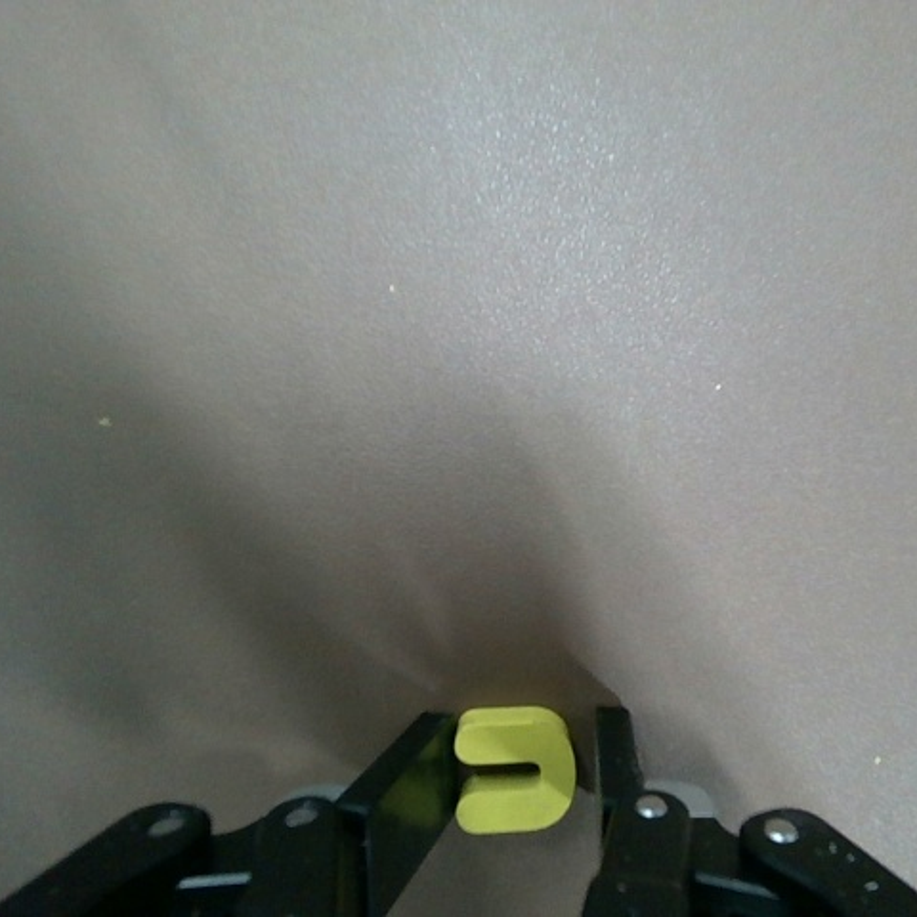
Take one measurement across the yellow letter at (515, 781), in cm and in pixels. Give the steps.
Real span: about 2.4 cm
Opposite edges: (513, 707), (517, 831)
Span in pixels = sqrt((517 - 513)^2 + (831 - 707)^2) = 124 px
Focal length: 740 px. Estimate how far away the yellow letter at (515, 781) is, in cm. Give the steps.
Depth = focal length * real span / span in pixels = 740 * 2.4 / 124 = 14.3 cm
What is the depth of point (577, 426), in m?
0.150
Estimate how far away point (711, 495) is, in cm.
15.3
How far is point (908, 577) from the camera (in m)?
0.158
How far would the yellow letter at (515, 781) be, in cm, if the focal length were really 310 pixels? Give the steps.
Depth = focal length * real span / span in pixels = 310 * 2.4 / 124 = 6.0 cm
